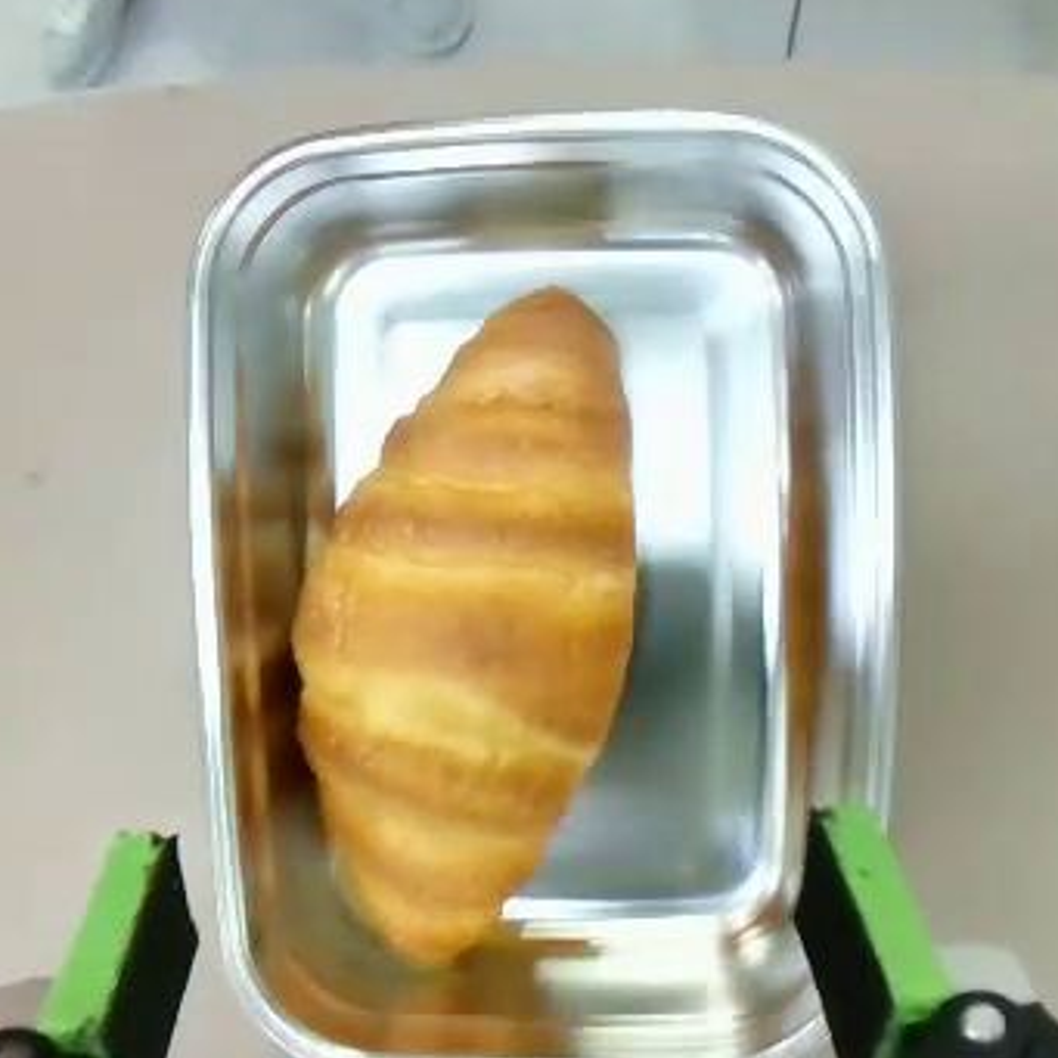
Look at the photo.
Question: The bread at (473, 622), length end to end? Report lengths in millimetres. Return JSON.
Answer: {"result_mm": 131}

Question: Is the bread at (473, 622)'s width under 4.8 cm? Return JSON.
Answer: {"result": false}

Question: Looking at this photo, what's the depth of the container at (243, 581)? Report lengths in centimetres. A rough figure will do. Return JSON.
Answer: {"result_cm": 21}

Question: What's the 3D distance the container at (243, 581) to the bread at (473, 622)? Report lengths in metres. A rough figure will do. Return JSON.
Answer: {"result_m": 0.05}

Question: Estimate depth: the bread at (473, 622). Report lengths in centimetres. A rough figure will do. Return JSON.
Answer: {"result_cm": 21}

